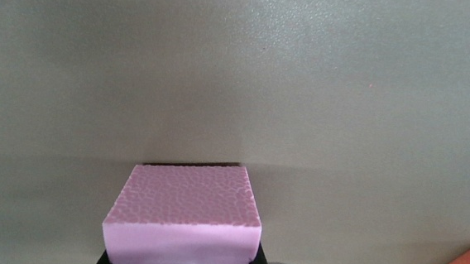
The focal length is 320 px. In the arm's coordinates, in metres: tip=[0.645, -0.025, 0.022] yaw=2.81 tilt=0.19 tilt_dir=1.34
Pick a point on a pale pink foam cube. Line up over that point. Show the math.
Pale pink foam cube: at (182, 228)
Where the gripper would land: (186, 245)
Error right in the image: about 0.000 m
Error up in the image: about 0.036 m
Image right, in the arm's axes = (cos(yaw), sin(yaw)) = (cos(2.81), sin(2.81)) = (-0.946, 0.326)
Image up, in the arm's axes = (-sin(yaw), cos(yaw)) = (-0.326, -0.946)
Move = error right * image right + error up * image up = 0.000 * (-0.946, 0.326) + 0.036 * (-0.326, -0.946) = (-0.012, -0.034) m
Target = tip + move = (0.645, -0.025) + (-0.012, -0.034) = (0.633, -0.059) m
Distance to move = sqrt((-0.012)^2 + (-0.034)^2) = 0.036 m
Lined up to begin with (within 0.02 m)? 0.036 >= 0.02, so no
